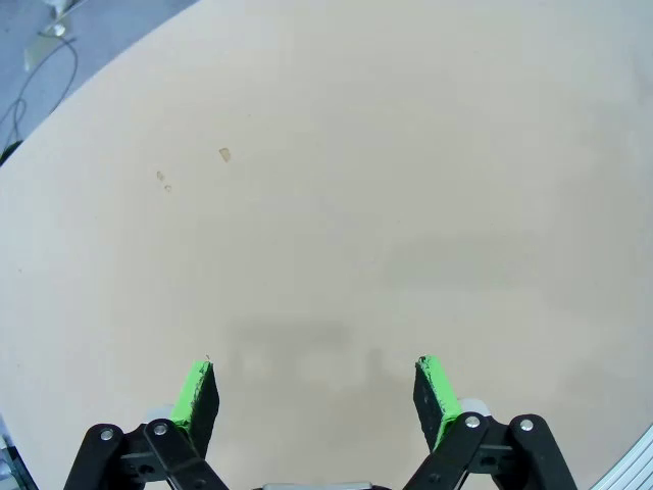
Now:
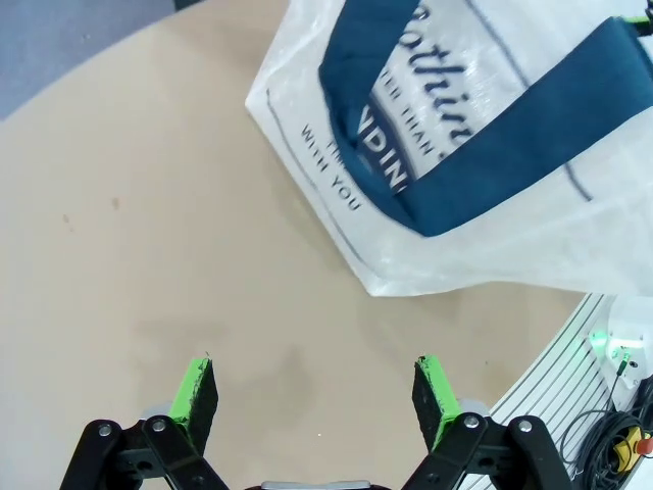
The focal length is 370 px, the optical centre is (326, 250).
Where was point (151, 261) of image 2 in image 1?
[271, 220]
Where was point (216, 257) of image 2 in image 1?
[360, 215]
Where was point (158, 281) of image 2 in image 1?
[280, 245]
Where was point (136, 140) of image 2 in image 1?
[251, 75]
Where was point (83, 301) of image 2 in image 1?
[175, 271]
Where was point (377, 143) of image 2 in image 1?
moved
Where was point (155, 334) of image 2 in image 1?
[272, 315]
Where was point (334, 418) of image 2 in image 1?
hidden
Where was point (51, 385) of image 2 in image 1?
[126, 375]
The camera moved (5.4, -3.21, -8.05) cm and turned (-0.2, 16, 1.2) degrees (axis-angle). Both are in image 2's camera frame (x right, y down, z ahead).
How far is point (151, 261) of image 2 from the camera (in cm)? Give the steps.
Same point in image 1: (271, 220)
Lens distortion: too large to triangulate
Estimated depth ~ 32.5 cm
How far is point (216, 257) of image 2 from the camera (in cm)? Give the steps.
Same point in image 1: (360, 215)
Lens distortion: small
With the camera's turn undone = (360, 215) rotated by (0.2, -16, -1.2) degrees = (255, 214)
Parallax in y = 214 - 257 = -43 px
Pixels from centre = 214 - 250 = -36 px
Depth = (focal length * move down - pixels from centre * move ahead) / parallax = (370 * (-3.21) - (-36) * (-8.05)) / (-43) = (-1187.7 - 289.8) / (-43) = -1477.5 / (-43) = 34.4 cm
